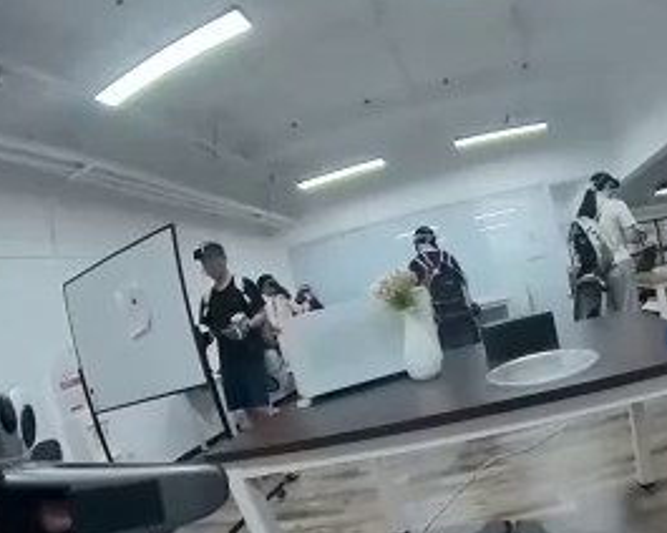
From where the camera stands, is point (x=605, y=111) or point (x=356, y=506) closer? point (x=356, y=506)
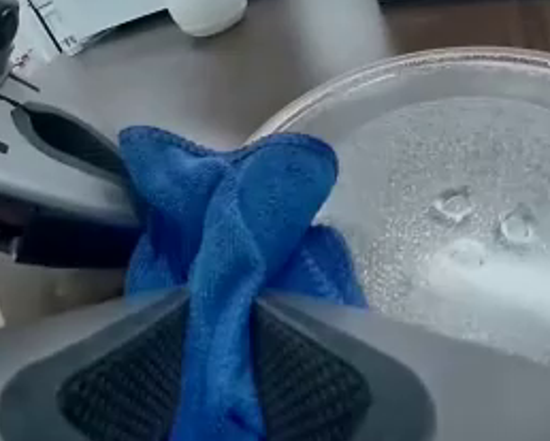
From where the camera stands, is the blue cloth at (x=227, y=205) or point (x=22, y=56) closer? the blue cloth at (x=227, y=205)
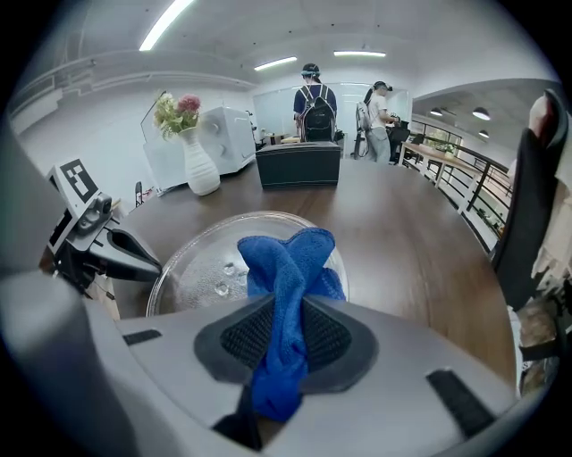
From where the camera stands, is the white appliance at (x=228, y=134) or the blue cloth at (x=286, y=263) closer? the blue cloth
